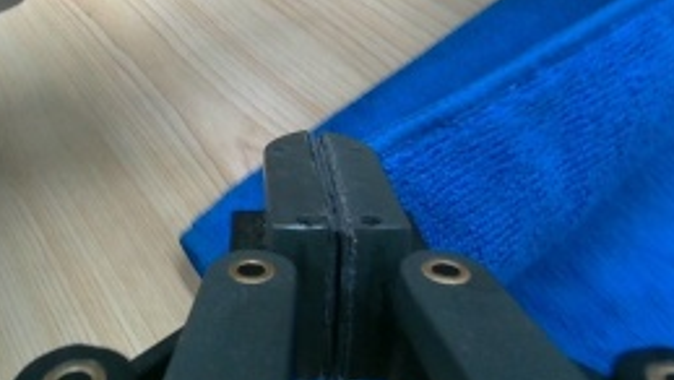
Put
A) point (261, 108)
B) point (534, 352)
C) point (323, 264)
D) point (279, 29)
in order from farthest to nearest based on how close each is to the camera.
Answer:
point (279, 29)
point (261, 108)
point (323, 264)
point (534, 352)

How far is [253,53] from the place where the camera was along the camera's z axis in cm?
23.4

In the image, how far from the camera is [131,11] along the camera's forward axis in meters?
0.252

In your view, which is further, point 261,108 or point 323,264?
point 261,108

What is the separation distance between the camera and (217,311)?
0.064 metres

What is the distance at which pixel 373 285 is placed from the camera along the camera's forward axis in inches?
3.17

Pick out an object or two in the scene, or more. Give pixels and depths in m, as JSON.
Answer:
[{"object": "cloth", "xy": [651, 115], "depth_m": 0.189}]

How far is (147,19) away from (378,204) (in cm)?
20.5

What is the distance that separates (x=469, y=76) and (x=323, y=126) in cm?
6.0

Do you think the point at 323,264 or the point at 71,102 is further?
the point at 71,102

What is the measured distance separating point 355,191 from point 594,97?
0.386 ft

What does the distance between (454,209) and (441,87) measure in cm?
9.0

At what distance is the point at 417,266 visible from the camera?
7.4 centimetres

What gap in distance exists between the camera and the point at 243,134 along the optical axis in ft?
0.688

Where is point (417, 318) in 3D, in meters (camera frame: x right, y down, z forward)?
(0.009, 0.014, 0.067)

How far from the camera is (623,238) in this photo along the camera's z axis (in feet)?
0.610

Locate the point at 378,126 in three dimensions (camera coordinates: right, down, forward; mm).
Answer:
(15, -24, 210)

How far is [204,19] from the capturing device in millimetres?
248
